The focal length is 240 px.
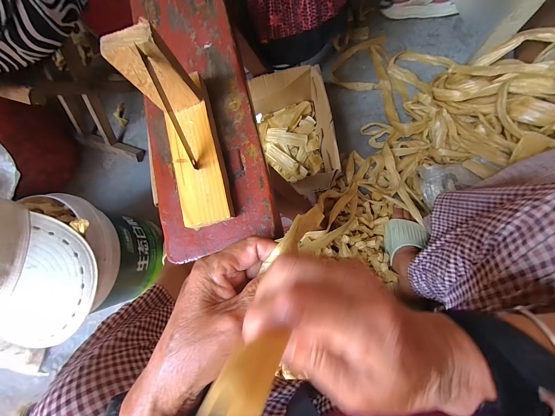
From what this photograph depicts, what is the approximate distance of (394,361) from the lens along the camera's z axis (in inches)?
4.36

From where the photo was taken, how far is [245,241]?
0.185 metres

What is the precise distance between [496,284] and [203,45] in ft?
1.267

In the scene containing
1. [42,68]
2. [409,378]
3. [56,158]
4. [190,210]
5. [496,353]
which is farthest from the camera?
[56,158]

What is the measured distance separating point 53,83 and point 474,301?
0.999 metres

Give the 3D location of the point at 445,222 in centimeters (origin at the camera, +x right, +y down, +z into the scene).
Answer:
(28.9, 2.5, 41.7)

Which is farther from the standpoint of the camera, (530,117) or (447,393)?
(530,117)

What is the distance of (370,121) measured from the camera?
2.166ft

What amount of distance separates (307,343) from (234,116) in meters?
0.223

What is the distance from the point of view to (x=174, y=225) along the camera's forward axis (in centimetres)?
24.7

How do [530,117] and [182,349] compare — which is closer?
[182,349]

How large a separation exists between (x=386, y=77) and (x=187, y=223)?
2.255 feet

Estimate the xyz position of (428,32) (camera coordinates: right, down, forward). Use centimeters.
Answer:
(42.0, -48.7, 67.5)

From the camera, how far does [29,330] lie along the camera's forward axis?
0.406 m

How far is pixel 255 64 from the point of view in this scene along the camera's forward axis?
17.15 inches

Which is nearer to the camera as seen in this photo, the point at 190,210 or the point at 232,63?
the point at 190,210

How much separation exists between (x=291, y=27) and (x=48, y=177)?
80.2 centimetres

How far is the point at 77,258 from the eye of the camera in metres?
0.415

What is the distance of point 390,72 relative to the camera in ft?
2.170

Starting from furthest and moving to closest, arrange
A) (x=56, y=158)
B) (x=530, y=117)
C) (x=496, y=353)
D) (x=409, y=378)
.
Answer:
(x=56, y=158) > (x=530, y=117) > (x=496, y=353) > (x=409, y=378)

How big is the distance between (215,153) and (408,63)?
2.303 ft

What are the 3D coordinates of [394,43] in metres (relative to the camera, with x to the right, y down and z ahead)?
(0.338, -0.473, 0.699)

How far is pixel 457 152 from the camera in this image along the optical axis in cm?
53.6
